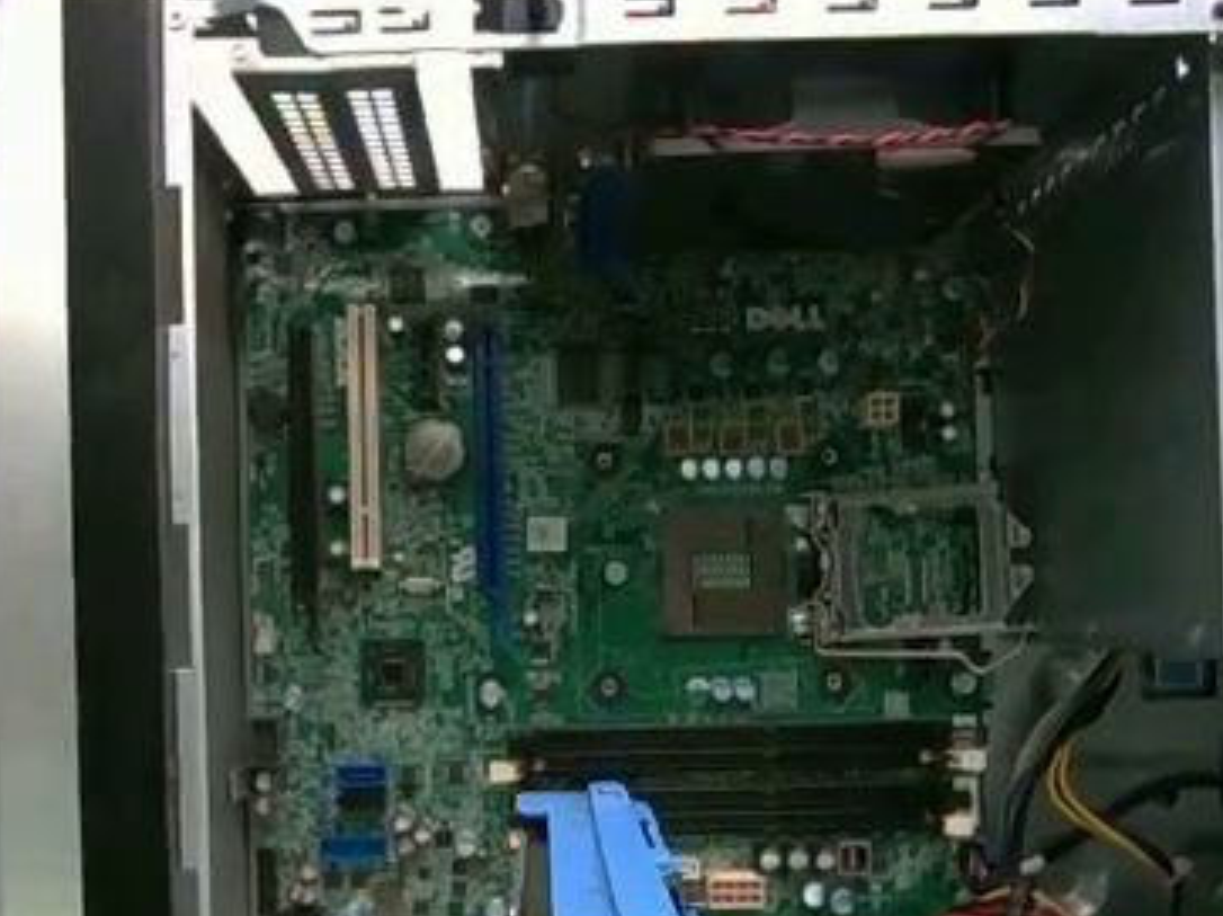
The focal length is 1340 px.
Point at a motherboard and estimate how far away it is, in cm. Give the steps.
Location: (650, 525)
Opposite edges: (248, 574), (1019, 564)
Span in pixels = √((1019 - 248)² + (574 - 564)²) = 771 px
Physical span ≈ 24.8 cm
Depth = focal length × physical span / span in pixels = 1340 × 24.8 / 771 = 43.1 cm
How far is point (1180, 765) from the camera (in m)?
0.454
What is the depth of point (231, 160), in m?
0.404
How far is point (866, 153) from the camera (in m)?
0.309
